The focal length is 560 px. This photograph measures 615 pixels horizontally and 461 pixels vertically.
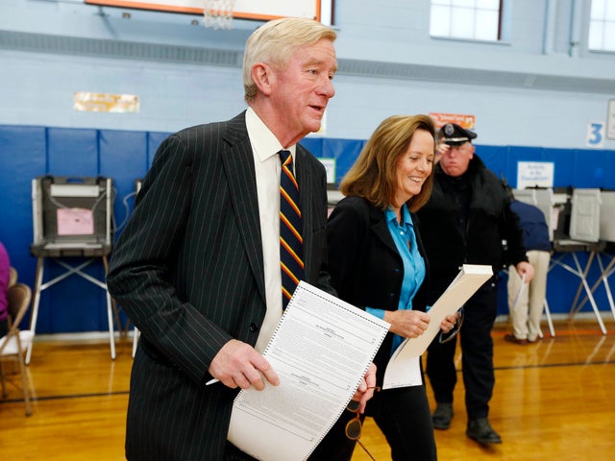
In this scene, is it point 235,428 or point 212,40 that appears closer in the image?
point 235,428

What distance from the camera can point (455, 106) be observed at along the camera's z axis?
6388mm

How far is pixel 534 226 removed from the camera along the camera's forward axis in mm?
5610

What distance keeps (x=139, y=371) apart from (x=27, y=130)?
4736 millimetres

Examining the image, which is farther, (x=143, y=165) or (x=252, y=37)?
(x=143, y=165)

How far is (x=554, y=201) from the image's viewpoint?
6.11m

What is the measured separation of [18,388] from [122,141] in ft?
7.87

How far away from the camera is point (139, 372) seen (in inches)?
46.3

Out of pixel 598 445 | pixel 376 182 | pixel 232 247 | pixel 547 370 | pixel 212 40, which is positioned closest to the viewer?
pixel 232 247

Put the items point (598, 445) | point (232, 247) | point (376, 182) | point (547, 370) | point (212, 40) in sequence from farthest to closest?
point (212, 40), point (547, 370), point (598, 445), point (376, 182), point (232, 247)

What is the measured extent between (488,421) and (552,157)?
4.03 m

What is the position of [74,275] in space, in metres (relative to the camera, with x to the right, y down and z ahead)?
(-2.21, 0.42, 5.38)

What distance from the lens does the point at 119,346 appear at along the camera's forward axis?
5.24 metres

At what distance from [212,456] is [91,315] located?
474 centimetres

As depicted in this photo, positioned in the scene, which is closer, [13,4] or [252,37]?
[252,37]

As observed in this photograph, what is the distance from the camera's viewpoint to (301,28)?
3.83ft

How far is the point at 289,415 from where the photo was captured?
1.13m

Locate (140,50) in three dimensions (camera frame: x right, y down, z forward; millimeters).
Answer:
(-1624, -1756, 5519)

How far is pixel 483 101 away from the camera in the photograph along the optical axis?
6.47m

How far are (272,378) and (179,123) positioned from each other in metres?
5.06

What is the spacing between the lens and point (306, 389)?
110 centimetres

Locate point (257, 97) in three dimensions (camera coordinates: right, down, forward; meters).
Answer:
(-0.11, -0.29, 1.25)

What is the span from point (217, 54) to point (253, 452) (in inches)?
199
